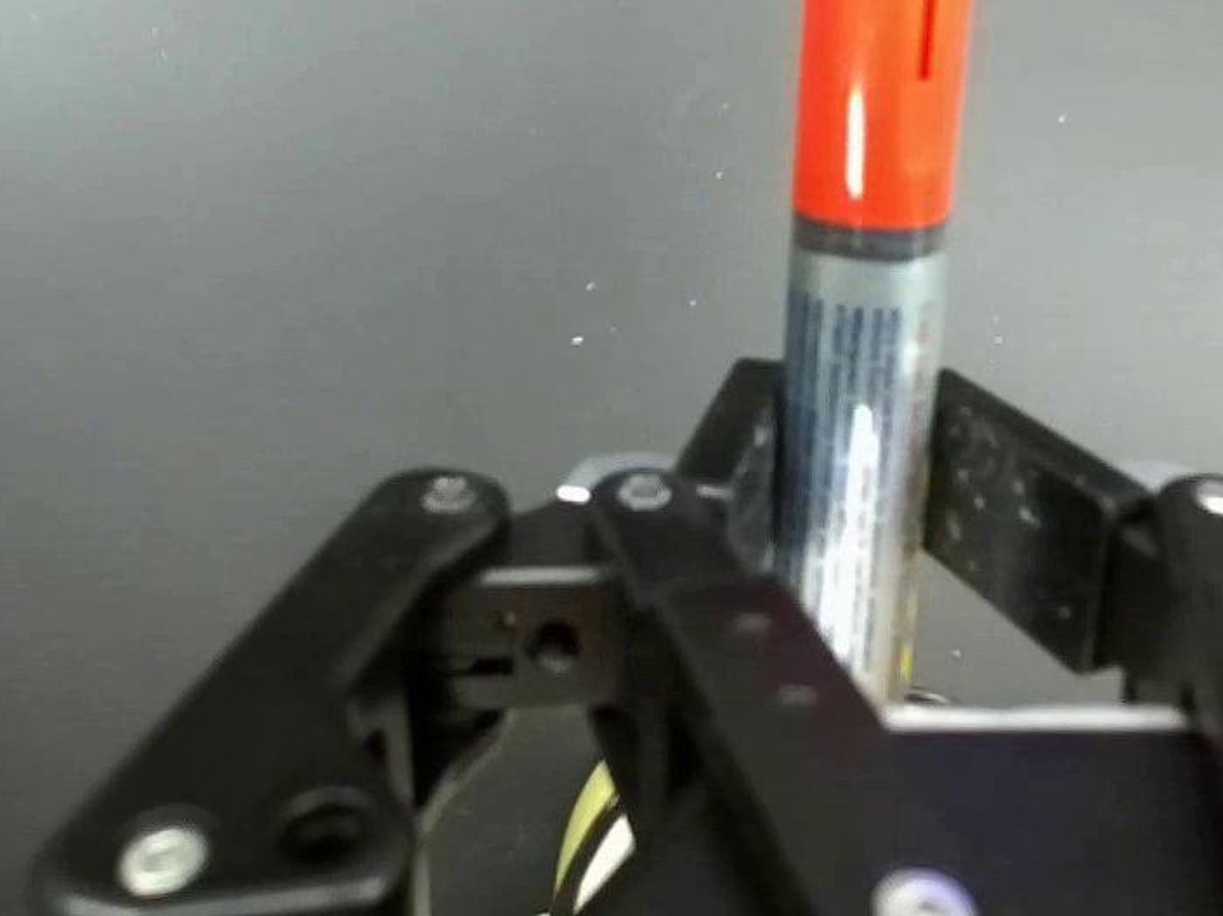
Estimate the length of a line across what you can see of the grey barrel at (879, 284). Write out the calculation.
Actual span ~ 1.7 cm
Endpoints: (790, 278), (944, 290)
Span in the image = sqrt((944 - 790)**2 + (290 - 278)**2) = 154 px
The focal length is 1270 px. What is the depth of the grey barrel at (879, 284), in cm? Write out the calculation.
Distance = focal length * actual span / span in the image = 1270 * 1.7 / 154 = 14.0 cm
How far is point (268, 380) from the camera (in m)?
0.285
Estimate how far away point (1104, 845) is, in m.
0.084
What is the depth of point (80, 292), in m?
0.287
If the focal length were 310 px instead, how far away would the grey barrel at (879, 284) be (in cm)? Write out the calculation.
Distance = focal length * actual span / span in the image = 310 * 1.7 / 154 = 3.4 cm
